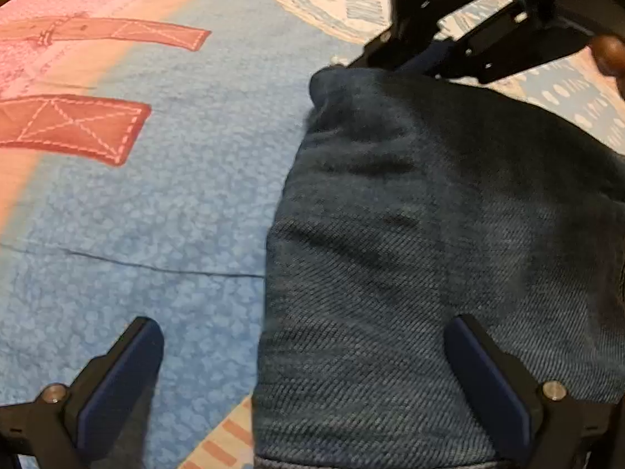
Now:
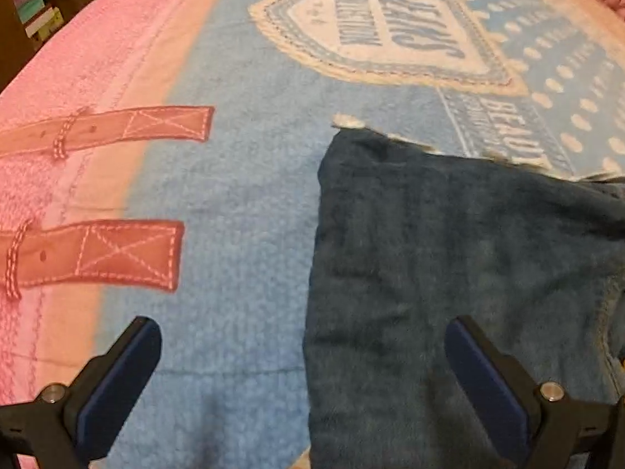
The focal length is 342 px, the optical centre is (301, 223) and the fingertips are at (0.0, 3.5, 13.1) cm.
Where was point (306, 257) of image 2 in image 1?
[283, 158]
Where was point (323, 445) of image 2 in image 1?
[281, 375]
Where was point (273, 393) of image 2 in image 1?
[214, 305]
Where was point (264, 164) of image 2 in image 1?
[252, 77]
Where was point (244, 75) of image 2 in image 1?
[246, 17]
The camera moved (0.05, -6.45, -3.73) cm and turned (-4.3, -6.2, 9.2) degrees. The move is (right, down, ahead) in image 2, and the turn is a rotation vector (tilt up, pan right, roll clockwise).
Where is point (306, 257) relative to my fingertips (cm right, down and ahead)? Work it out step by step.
Match in image 1: (283, 158)
Lens distortion: small
With the camera's turn undone = (283, 158) rotated by (4.3, 6.2, -9.2) degrees = (307, 132)
Parallax in y = 132 - 257 = -125 px
Pixels from centre = 132 - 223 = -91 px
Depth = (focal length · move down - pixels from centre · move ahead) / parallax = (342 · (-6.45) - (-91) · (-3.73)) / (-125) = (-2205.9 - 339.43) / (-125) = -2545.33 / (-125) = 20.4 cm
Right of the camera = (x - centre x) · depth / focal length = (306 - 301) · 20.4 / 342 = 0.3 cm
Down from the camera = (y - centre y) · depth / focal length = (257 - 223) · 20.4 / 342 = 2.0 cm
From the fingertips = (right, down, depth) - fingertips = (0.3, 2.0, 20.4) - (0.0, 3.5, 13.1) = (0.3, -1.5, 7.3) cm
Between the fingers? no
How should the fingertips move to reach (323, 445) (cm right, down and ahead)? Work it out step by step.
Match in image 1: (281, 375)
Lens distortion: too large to triangulate
Estimated depth ≈ 13.6 cm
Right of the camera ≈ 1.0 cm
Down from the camera ≈ 10.4 cm
From the fingertips = (right, down, depth) - fingertips = (1.0, 10.4, 13.6) - (0.0, 3.5, 13.1) = (1.0, 6.9, 0.5) cm
Between the fingers? no
